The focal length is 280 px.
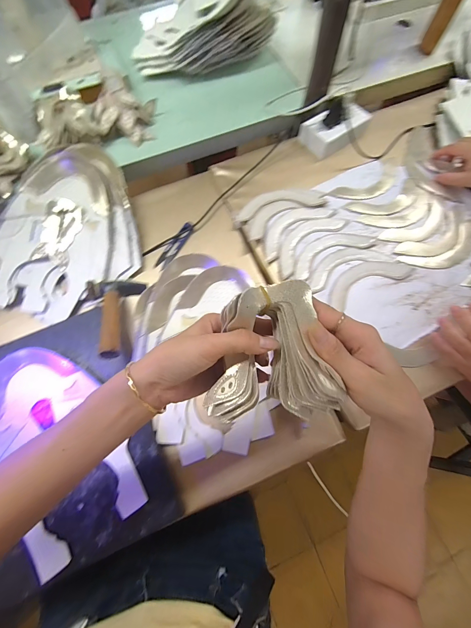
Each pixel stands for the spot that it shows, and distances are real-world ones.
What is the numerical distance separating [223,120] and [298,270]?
0.380 meters

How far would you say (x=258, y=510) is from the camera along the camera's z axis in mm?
988

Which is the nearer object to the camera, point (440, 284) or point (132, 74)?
point (440, 284)

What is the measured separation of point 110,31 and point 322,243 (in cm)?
76.0

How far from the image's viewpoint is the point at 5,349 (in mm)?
408

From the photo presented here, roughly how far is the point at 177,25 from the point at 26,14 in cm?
30.5

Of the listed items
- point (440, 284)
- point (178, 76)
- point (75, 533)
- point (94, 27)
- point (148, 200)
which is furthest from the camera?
point (94, 27)

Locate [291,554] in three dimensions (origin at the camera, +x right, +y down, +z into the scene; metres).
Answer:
(0.183, 0.793, 0.920)

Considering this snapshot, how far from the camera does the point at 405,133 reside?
57.2cm

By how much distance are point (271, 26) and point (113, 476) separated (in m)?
0.861

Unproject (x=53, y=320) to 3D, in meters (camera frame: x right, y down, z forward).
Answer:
(-0.281, 0.010, 0.431)

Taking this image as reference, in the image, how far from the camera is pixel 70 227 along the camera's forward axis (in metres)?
0.460

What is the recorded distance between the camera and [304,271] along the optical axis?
455mm

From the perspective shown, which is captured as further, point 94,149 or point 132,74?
point 132,74

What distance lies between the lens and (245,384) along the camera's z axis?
0.739 ft

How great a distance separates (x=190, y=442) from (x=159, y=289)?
8.87 inches

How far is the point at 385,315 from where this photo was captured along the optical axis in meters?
0.436

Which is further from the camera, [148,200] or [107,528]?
[148,200]

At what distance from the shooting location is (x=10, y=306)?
44.9 cm

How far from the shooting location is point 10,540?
232mm

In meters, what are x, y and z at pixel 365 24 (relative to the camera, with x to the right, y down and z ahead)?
(0.309, -0.687, 0.663)

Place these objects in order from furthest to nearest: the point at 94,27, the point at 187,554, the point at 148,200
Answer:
the point at 94,27
the point at 148,200
the point at 187,554

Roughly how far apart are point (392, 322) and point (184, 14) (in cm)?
79.9
